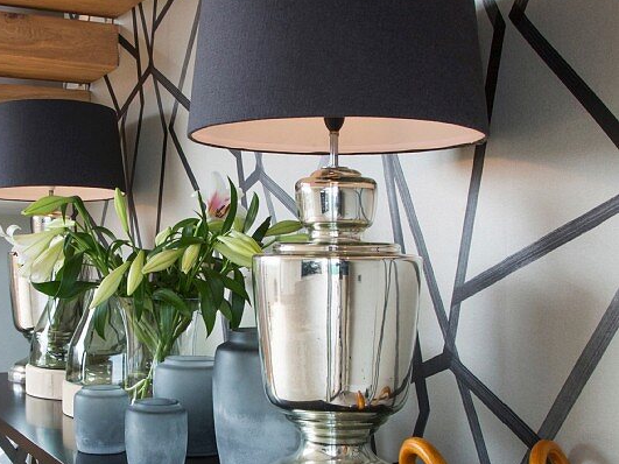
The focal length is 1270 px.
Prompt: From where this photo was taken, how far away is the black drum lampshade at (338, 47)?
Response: ~5.4 feet.

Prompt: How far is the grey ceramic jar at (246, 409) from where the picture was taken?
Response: ~6.7 feet.

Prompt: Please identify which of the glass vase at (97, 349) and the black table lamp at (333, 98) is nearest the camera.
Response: The black table lamp.

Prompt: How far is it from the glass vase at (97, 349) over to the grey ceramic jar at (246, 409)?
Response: ~2.0 feet.

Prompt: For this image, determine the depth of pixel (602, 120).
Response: ~5.7 feet.

